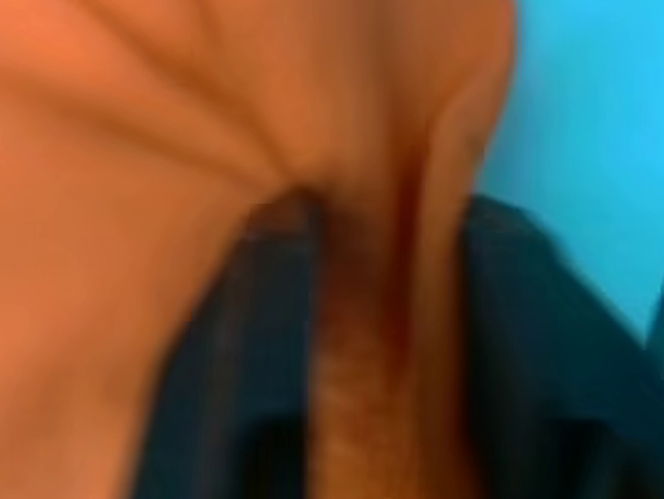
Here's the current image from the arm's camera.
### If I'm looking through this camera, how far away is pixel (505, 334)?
0.069 m

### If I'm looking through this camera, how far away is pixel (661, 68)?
0.100 m

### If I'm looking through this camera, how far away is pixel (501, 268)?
0.074 m

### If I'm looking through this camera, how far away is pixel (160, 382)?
0.069 m

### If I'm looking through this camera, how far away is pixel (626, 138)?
0.102 m

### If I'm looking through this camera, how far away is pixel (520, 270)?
0.074 m

